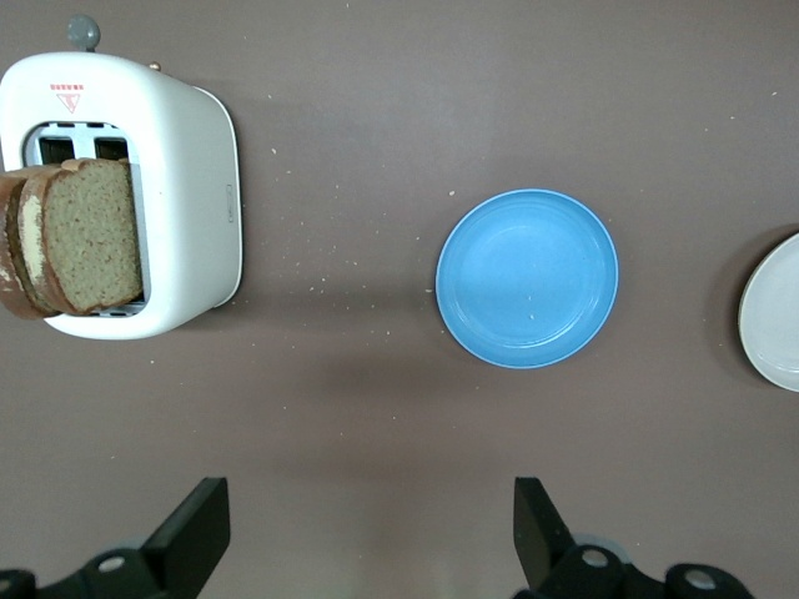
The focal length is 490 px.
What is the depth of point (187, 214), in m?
0.398
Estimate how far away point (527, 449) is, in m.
0.598
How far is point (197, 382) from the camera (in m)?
0.579
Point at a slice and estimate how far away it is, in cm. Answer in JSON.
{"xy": [76, 209], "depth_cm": 32.9}
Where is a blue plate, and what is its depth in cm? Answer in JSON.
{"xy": [528, 265], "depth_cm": 53.8}
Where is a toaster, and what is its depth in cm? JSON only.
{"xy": [70, 105], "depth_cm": 35.5}
